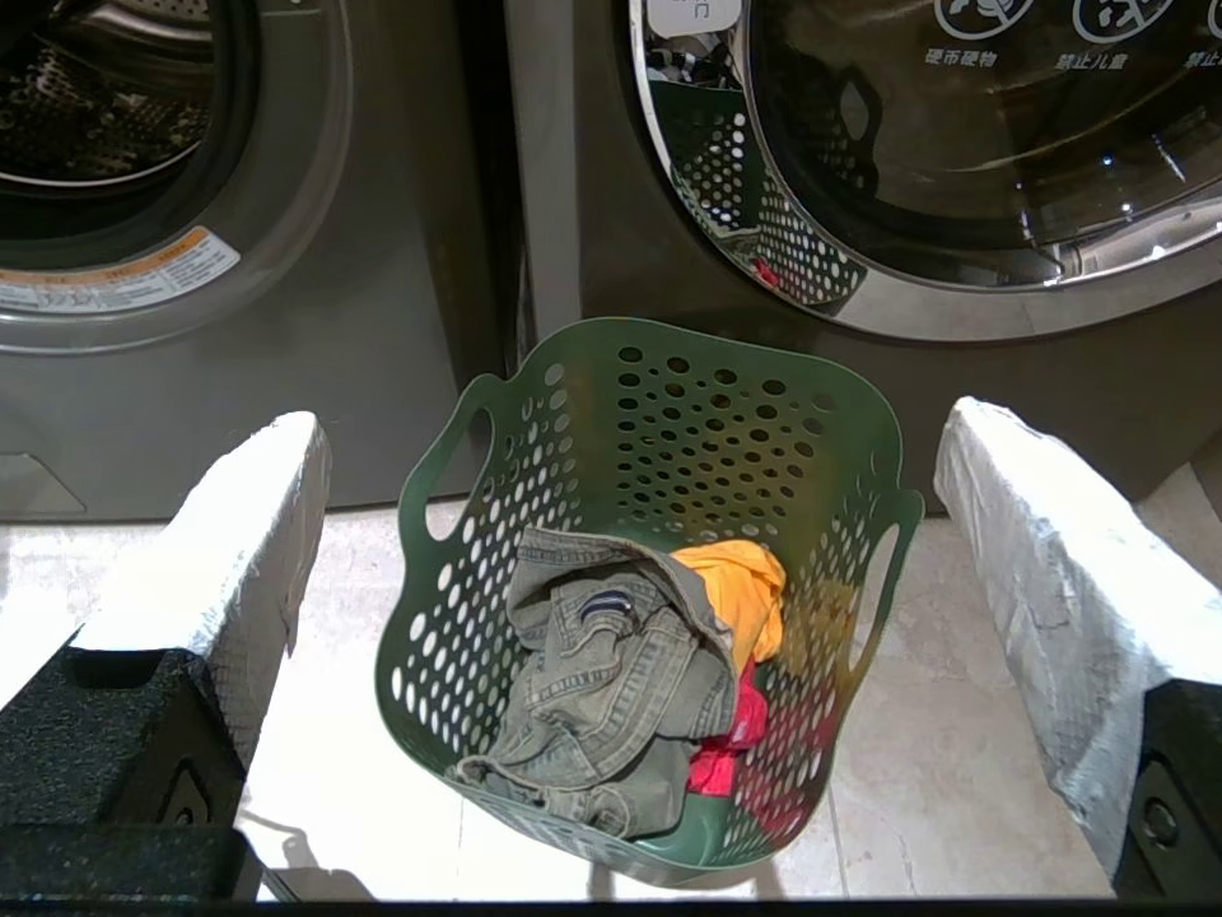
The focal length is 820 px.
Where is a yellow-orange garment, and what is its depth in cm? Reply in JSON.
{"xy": [744, 575], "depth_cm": 75.1}
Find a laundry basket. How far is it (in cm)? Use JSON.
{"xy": [681, 437], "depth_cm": 75.1}
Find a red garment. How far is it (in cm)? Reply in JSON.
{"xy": [714, 762], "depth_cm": 73.5}
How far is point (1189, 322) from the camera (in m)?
0.660
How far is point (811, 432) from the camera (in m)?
0.681
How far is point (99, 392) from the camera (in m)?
0.739
